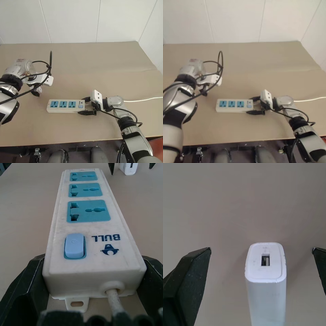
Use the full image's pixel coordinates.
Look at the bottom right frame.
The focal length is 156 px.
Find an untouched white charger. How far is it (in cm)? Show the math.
Position in the image: (265, 283)
Endpoints: (246, 287), (285, 287)
Apparent size = 285 − 246 = 39 px
True size ≈ 2.2 cm
Distance = focal length × true size ÷ apparent size = 156 × 2.2 ÷ 39 = 8.8 cm
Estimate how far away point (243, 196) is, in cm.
9.5
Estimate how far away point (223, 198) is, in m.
0.098
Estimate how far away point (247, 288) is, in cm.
9.0
